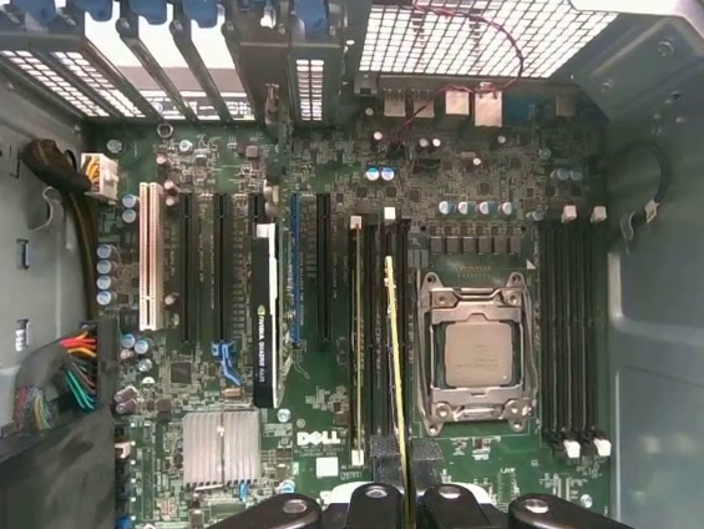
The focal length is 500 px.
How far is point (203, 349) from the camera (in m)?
0.300
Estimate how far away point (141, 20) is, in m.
0.191
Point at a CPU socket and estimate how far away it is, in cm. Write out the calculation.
Pixel: (477, 374)
Endpoints: (476, 288), (476, 419)
Apparent size = 419 - 288 = 131 px
Actual size ≈ 8.2 cm
Depth = focal length * actual size / apparent size = 500 * 8.2 / 131 = 31.3 cm
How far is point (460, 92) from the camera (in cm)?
29.0
